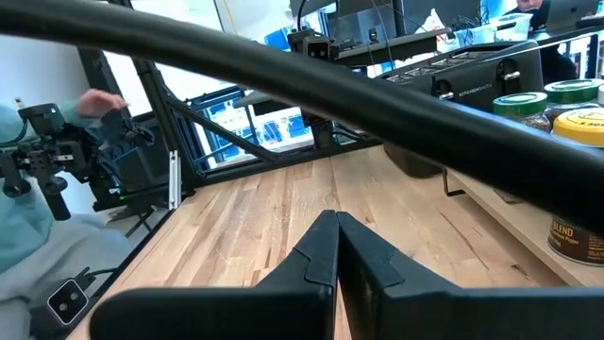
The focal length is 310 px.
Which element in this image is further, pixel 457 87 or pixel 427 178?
pixel 427 178

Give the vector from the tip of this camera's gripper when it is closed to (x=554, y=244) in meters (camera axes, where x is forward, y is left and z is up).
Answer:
(0.142, -0.197, -0.042)

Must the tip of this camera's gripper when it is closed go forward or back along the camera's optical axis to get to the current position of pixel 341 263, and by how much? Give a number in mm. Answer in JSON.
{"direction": "back", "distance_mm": 20}

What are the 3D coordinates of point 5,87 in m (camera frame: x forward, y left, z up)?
(2.209, 2.192, 0.612)

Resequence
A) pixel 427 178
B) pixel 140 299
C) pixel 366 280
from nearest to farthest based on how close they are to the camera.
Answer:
1. pixel 140 299
2. pixel 366 280
3. pixel 427 178

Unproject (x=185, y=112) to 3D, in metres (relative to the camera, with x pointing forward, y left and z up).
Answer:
(0.724, 0.286, 0.139)

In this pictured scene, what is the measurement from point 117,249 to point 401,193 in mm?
525

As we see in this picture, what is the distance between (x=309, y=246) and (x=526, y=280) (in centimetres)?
30.8

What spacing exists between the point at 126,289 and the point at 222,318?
501mm

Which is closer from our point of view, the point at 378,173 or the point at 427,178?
the point at 427,178

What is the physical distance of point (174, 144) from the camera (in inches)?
29.38

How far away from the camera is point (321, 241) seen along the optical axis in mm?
79

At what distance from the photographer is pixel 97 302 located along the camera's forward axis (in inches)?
16.81

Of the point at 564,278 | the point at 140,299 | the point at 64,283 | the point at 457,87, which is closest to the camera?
the point at 140,299

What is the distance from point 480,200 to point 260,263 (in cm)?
28.9

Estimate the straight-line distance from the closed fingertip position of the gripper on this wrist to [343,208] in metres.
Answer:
0.397

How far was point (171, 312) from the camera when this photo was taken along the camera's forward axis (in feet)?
0.114

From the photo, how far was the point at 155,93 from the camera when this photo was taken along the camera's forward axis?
2.325ft

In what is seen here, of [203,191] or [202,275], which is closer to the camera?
[202,275]

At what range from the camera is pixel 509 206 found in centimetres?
32.3

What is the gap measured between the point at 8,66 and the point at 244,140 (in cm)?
259.9

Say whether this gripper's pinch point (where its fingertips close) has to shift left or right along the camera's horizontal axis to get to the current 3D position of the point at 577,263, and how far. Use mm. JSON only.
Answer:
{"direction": "right", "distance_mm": 202}

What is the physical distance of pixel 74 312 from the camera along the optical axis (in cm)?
38.7

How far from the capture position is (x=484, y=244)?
0.344m

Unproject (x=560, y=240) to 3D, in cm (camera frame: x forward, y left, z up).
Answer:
(24.5, -20.6, -5.6)

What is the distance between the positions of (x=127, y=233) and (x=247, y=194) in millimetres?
261

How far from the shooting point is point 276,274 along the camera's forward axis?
6.3cm
